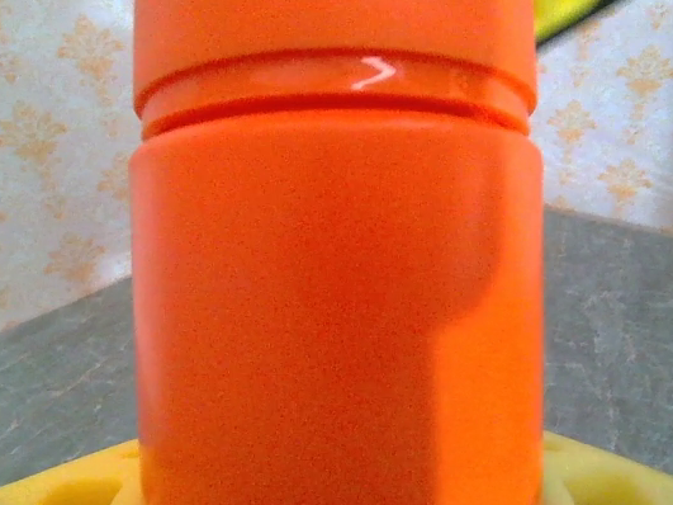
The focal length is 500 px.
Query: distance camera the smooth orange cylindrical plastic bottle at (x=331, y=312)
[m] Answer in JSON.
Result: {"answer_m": 0.05}
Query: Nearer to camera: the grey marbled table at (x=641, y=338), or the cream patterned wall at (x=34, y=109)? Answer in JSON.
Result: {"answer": "grey marbled table"}
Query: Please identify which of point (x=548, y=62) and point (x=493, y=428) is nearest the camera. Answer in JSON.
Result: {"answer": "point (x=493, y=428)"}
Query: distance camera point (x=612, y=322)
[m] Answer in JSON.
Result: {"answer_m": 0.40}
